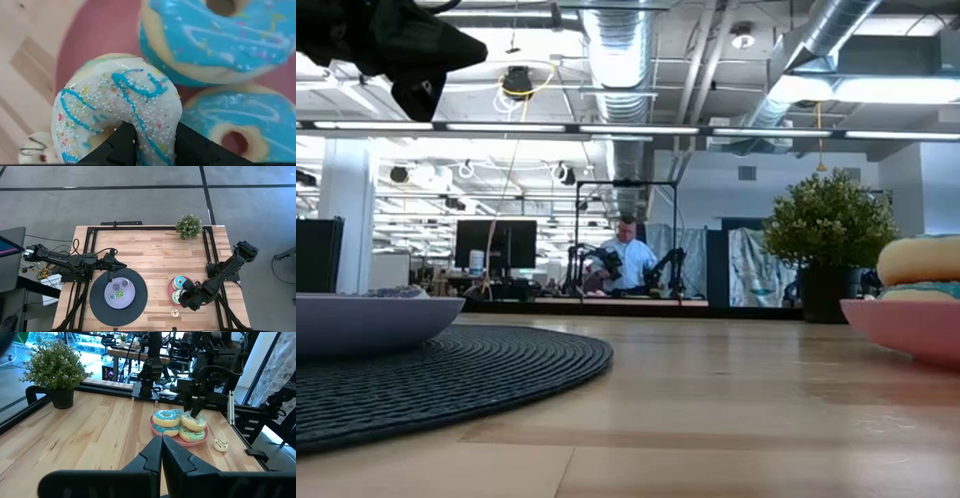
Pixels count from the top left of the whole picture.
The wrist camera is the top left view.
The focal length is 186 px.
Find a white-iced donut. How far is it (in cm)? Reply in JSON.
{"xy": [121, 103], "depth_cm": 8.5}
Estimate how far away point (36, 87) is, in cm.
18.7
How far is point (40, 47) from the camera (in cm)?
18.4
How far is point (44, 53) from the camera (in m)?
0.183
